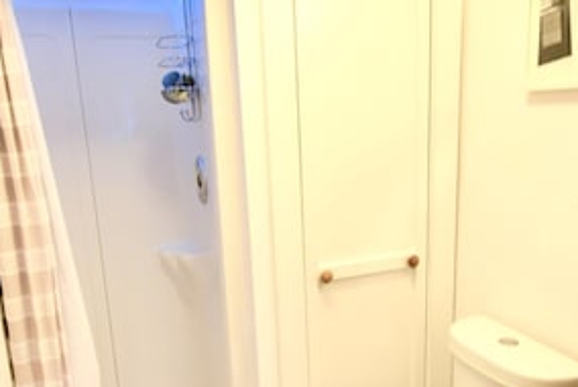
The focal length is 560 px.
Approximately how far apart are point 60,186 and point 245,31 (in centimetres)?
123

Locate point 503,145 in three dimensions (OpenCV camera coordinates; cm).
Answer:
(67, -14, 171)

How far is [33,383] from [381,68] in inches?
53.8

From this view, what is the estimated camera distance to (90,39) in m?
2.39

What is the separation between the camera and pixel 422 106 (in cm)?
183

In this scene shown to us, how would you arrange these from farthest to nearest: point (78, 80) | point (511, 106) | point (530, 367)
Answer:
point (78, 80) → point (511, 106) → point (530, 367)

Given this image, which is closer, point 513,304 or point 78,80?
point 513,304

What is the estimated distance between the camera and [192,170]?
2.23m

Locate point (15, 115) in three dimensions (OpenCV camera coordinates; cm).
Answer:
(-69, -19, 149)

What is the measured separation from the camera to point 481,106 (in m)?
1.80

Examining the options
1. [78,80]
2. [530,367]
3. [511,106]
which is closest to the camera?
[530,367]

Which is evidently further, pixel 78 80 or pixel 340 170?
pixel 78 80

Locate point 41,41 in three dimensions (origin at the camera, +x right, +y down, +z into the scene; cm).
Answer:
(-96, -58, 234)

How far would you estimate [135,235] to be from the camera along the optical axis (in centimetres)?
254

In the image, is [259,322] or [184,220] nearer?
[259,322]

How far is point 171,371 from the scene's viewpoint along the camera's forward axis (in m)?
2.61

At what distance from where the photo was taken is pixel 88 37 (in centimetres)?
239

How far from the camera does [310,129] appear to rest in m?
1.71

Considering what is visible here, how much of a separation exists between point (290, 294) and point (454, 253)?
63 cm

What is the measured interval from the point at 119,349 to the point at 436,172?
1.63 metres

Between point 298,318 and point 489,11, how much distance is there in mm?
1118

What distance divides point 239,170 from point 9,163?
1.99 ft

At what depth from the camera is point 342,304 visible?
1.80 meters
